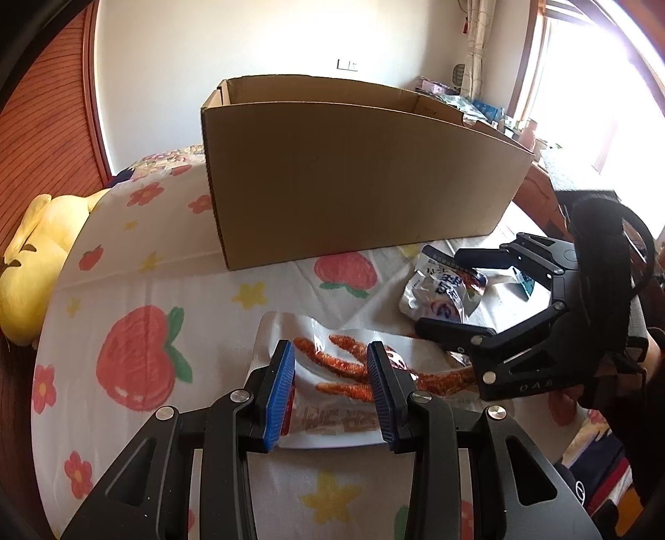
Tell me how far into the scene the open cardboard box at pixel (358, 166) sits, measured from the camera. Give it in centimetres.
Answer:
~13.8 cm
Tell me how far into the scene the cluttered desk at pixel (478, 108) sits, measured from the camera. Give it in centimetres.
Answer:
~117.0 cm
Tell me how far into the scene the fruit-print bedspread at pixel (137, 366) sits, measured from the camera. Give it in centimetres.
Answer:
~11.6 cm
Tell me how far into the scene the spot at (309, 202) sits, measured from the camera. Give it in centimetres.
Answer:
~14.8 cm
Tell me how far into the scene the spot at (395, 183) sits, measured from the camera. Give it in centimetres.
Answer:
~15.6 cm
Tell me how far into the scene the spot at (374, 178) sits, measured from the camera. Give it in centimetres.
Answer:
~14.8 cm
